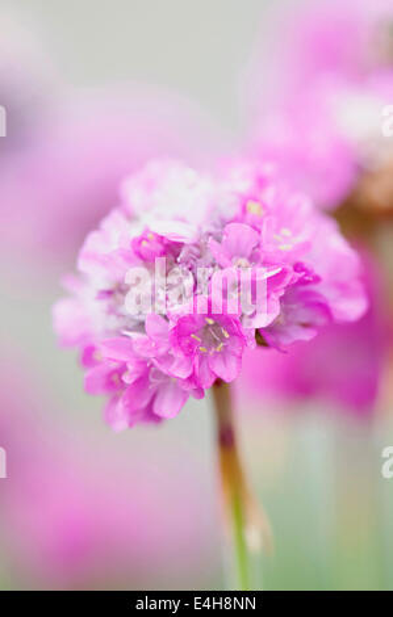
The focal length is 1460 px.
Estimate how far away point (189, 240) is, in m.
0.119
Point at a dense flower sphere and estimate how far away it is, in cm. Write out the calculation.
Position in the image: (200, 284)
Edge pixels: (66, 344), (329, 218)
Span in pixels = sqrt((329 - 66)**2 + (344 - 218)**2) = 292 px
Physical span ~ 2.4 cm
Depth = focal length * physical span / span in pixels = 1460 * 2.4 / 292 = 12.0 cm
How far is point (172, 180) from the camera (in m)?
0.129
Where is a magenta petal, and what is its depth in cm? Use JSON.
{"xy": [137, 395], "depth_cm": 12.2}
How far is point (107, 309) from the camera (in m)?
0.126
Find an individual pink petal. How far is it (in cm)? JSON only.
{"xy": [170, 399], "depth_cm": 12.1}
